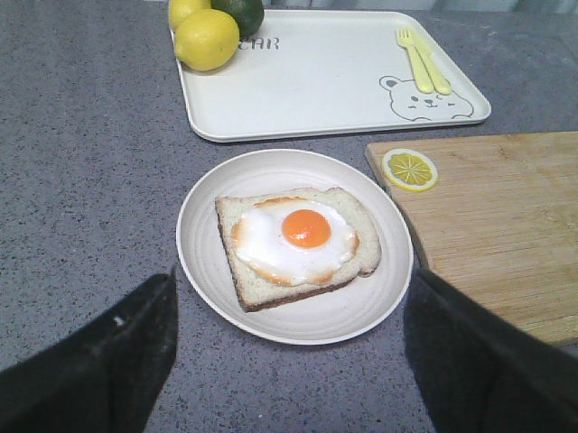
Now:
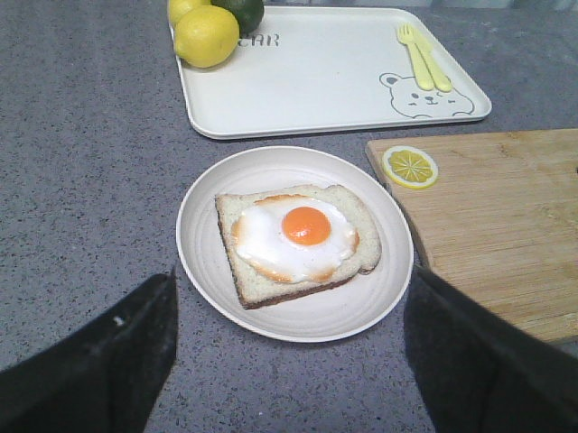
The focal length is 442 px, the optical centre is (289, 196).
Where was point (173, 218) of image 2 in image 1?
[174, 221]
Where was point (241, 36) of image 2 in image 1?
[241, 39]
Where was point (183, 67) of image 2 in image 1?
[184, 70]
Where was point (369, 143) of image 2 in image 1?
[369, 146]
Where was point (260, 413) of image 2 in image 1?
[260, 416]
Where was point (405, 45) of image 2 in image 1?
[405, 48]
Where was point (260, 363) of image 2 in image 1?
[260, 366]
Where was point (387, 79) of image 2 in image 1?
[387, 82]
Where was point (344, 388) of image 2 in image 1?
[344, 390]
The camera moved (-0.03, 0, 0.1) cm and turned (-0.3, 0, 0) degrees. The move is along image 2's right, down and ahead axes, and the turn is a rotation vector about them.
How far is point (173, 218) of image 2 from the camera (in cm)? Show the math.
In image 1: (174, 221)
Lens distortion: small
With the camera's turn undone = (174, 221) rotated by (0.3, 0, 0) degrees = (174, 219)
Parallax in x = 174 - 173 = 1 px, too small to triangulate
Estimated depth ~ 39.1 cm
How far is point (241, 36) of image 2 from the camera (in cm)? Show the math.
In image 1: (241, 39)
Lens distortion: small
With the camera's turn undone = (241, 39) rotated by (0.3, 0, 0) degrees = (241, 36)
Parallax in x = 241 - 241 = 0 px, too small to triangulate
Estimated depth ~ 60.0 cm
